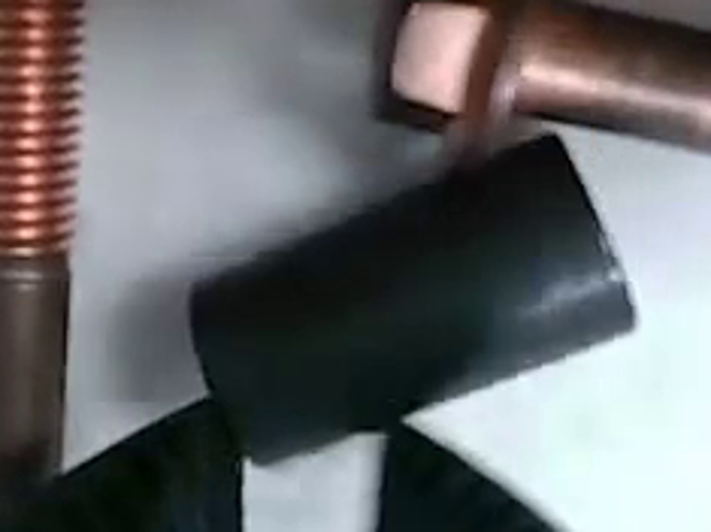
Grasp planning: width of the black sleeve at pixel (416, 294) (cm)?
approximately 1.8 centimeters
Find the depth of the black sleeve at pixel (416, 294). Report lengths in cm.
approximately 11.6 centimeters
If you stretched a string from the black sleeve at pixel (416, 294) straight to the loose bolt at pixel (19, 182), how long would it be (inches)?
approximately 1.4 inches
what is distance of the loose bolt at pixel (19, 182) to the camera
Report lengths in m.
approximately 0.116 meters
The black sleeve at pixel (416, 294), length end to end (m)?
approximately 0.037 meters
